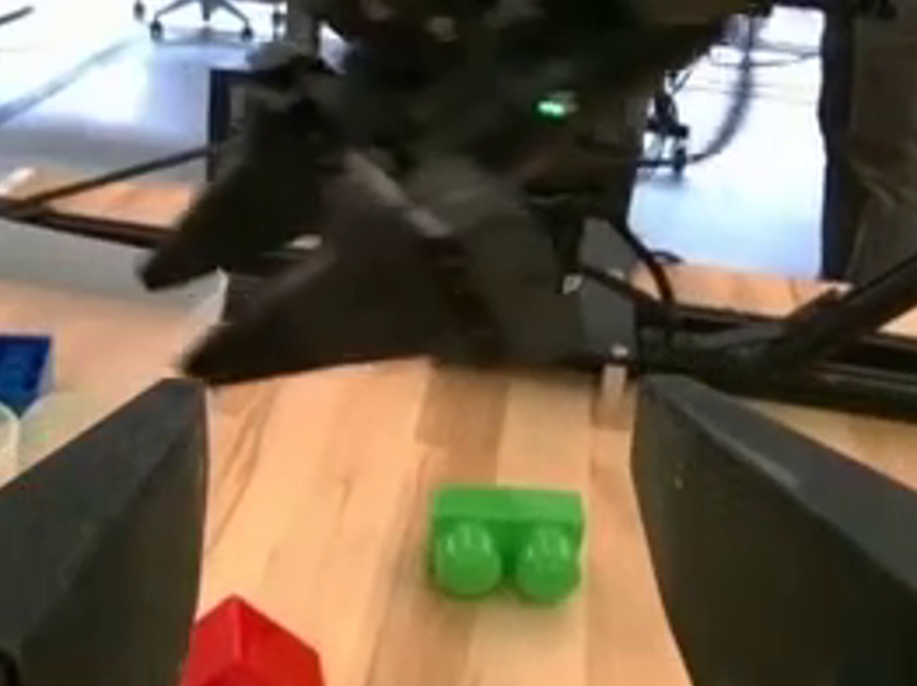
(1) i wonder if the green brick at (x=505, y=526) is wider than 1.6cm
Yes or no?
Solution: yes
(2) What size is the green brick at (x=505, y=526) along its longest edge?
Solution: 5.9cm
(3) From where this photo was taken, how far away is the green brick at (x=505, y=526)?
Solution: 46.3cm
